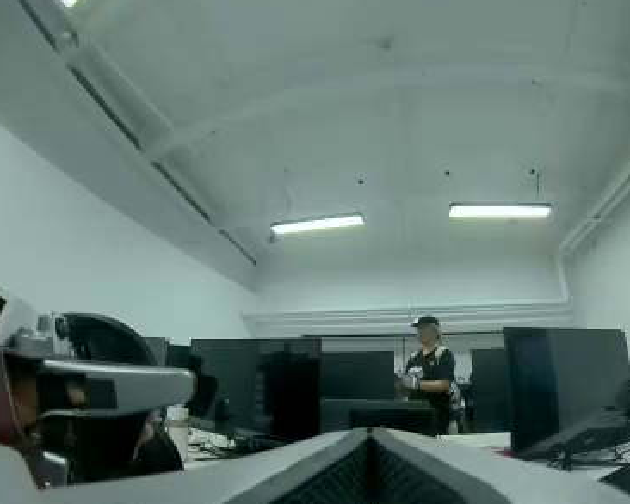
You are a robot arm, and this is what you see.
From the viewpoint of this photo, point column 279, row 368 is 82 cm away.
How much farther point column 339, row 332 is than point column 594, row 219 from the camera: 200 cm.
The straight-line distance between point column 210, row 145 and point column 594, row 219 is 452 cm.
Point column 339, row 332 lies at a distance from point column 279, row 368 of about 329 cm.
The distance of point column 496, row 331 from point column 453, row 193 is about 203 cm.
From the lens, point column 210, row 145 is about 307 cm away.
